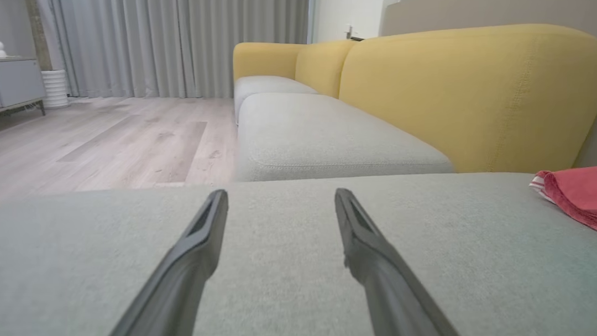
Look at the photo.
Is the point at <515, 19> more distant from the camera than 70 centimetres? Yes.
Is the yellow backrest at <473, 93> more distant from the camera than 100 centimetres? No.
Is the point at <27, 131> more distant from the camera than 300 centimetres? No.
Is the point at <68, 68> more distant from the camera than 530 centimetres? No.
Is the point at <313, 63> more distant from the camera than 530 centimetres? No.
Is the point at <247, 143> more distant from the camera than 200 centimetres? No.
